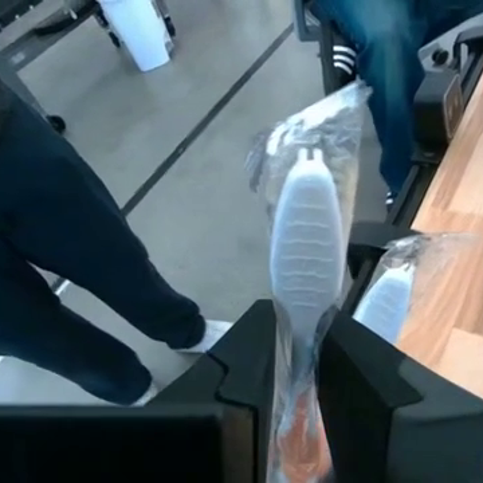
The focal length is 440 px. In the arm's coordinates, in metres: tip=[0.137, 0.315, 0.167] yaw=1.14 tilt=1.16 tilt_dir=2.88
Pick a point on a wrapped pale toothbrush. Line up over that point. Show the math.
Wrapped pale toothbrush: at (303, 234)
Going straight down, the gripper lands at: (292, 317)
Gap right in the image ≈ 0.010 m
Gap up in the image ≈ -0.001 m
Image right, in the arm's axes = (cos(yaw), sin(yaw)) = (cos(1.14), sin(1.14)) = (0.418, 0.909)
Image up, in the arm's axes = (-sin(yaw), cos(yaw)) = (-0.909, 0.418)
Move = gap right * image right + gap up * image up = 0.010 * (0.418, 0.909) + (-0.001) * (-0.909, 0.418) = (0.005, 0.009) m
Target = tip + move = (0.137, 0.315) + (0.005, 0.009) = (0.142, 0.324) m
Distance to move = sqrt(0.005^2 + 0.009^2) = 0.010 m
Lined up already (within 0.02 m)? 0.010 < 0.02, so yes
